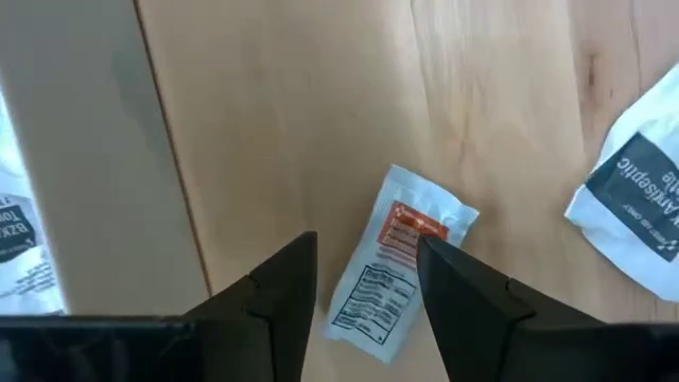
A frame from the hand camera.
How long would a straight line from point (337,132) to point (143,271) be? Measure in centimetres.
7.1 centimetres

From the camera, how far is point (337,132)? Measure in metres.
0.112 metres

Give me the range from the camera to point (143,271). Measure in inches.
3.8 inches

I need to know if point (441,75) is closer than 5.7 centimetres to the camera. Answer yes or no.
No

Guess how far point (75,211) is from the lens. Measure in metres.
0.082 metres

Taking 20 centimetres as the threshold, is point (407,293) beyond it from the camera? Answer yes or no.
No

